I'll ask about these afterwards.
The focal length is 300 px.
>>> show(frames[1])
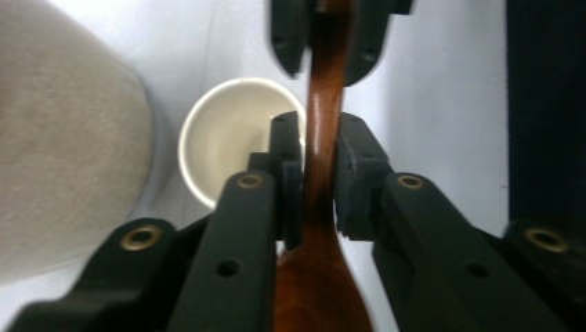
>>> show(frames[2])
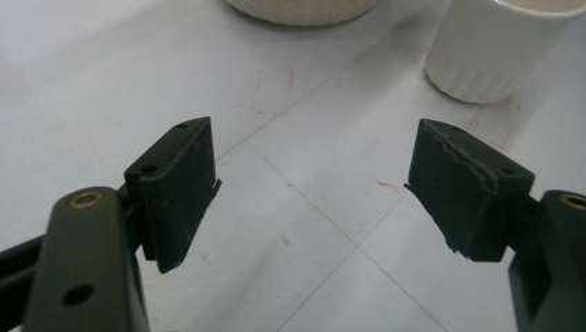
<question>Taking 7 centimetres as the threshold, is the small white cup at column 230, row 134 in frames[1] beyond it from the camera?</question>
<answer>yes</answer>
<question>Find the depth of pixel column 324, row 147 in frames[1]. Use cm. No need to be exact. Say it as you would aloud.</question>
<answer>nine centimetres</answer>
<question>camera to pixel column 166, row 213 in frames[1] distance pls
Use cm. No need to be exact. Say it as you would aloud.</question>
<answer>twenty-one centimetres</answer>
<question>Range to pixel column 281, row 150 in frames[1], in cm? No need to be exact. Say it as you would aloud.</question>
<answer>nine centimetres</answer>
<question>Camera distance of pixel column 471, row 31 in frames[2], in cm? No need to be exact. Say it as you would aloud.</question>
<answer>seventeen centimetres</answer>
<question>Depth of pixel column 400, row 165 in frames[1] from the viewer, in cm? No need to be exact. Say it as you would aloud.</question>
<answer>eighteen centimetres</answer>
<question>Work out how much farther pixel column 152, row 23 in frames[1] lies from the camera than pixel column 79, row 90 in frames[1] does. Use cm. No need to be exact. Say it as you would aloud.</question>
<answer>ten centimetres</answer>
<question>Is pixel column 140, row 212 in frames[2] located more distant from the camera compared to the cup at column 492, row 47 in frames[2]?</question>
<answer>no</answer>
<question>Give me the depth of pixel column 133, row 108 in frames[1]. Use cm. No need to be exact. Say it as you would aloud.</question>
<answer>nineteen centimetres</answer>
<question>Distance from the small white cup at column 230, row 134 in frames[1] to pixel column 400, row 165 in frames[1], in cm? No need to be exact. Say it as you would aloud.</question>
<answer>ten centimetres</answer>
